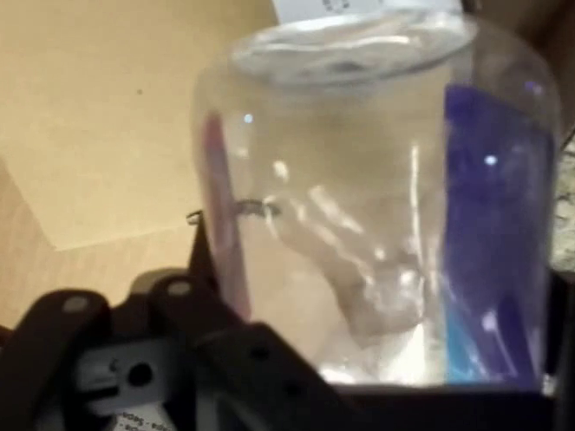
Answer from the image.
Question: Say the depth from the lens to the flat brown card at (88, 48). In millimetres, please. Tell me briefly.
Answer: Roughly 193 millimeters from the viewpoint.

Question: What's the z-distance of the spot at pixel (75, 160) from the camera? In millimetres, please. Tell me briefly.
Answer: Roughly 217 millimeters.

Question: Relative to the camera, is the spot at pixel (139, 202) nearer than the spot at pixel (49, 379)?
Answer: no

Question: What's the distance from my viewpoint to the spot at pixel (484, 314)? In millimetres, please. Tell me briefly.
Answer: 150 millimeters.

